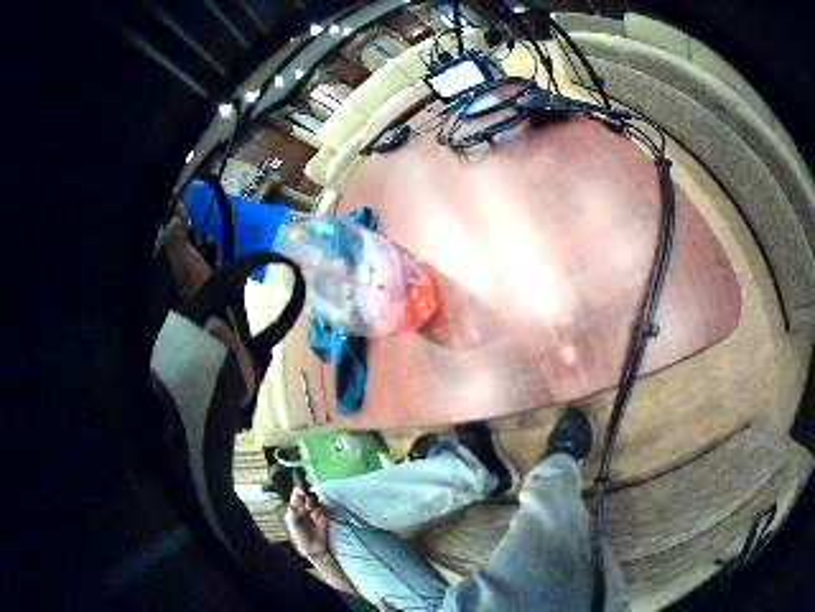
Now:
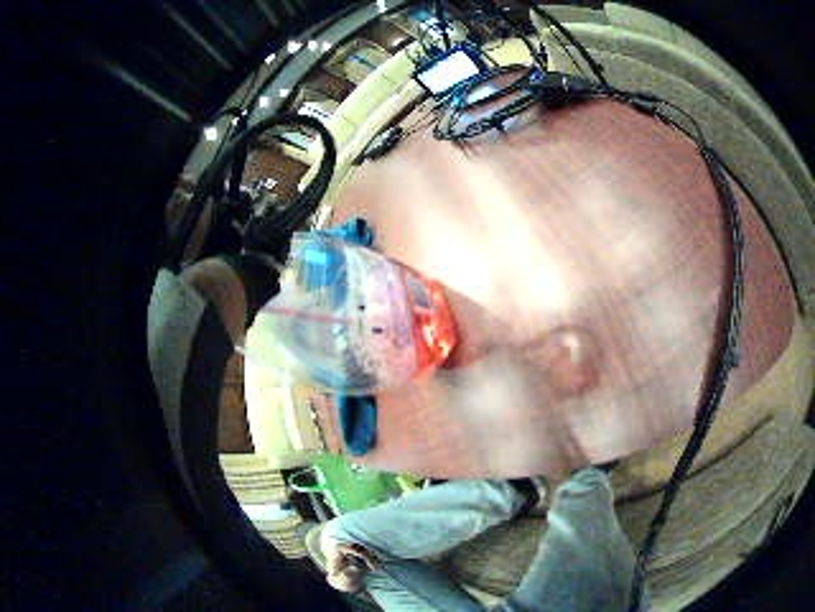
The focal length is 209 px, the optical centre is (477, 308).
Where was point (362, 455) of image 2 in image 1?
[349, 413]
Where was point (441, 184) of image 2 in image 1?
[440, 185]
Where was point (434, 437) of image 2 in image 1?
[415, 392]
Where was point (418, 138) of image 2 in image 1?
[424, 140]
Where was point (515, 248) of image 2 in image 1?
[491, 242]
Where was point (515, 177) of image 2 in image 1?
[499, 185]
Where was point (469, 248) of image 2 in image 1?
[456, 240]
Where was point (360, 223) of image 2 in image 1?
[366, 211]
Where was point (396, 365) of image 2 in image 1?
[392, 316]
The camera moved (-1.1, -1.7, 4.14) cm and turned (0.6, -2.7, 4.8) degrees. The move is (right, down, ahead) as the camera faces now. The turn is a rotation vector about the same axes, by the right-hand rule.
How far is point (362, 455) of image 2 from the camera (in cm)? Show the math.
Match in image 1: (349, 413)
Lens distortion: too large to triangulate
Depth by eye ≈ 19.5 cm
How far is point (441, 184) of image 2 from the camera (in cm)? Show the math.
Match in image 1: (440, 185)
Lens distortion: too large to triangulate
Depth by eye ≈ 20.4 cm
